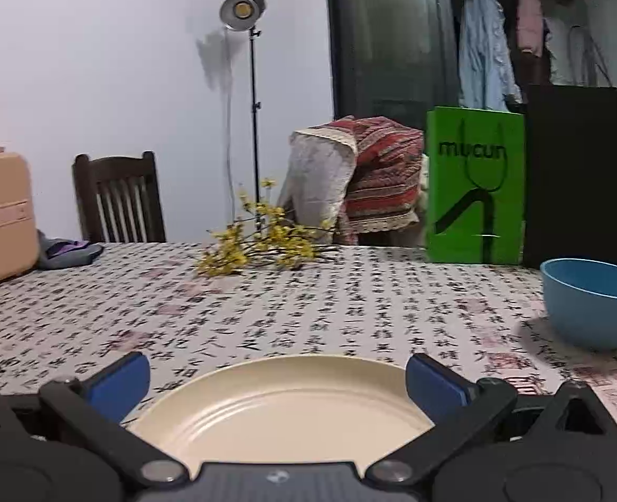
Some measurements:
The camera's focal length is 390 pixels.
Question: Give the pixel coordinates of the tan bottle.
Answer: I don't see a tan bottle.

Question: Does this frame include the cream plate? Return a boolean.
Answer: True

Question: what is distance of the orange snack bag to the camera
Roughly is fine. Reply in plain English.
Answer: I don't see any orange snack bag in this image.

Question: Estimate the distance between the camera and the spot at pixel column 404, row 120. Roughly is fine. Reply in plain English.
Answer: It's roughly 2070 millimetres from the lens.

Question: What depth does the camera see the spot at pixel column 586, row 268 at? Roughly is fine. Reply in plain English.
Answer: Its depth is about 407 millimetres.

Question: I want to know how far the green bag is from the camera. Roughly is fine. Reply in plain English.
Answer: Roughly 638 millimetres.

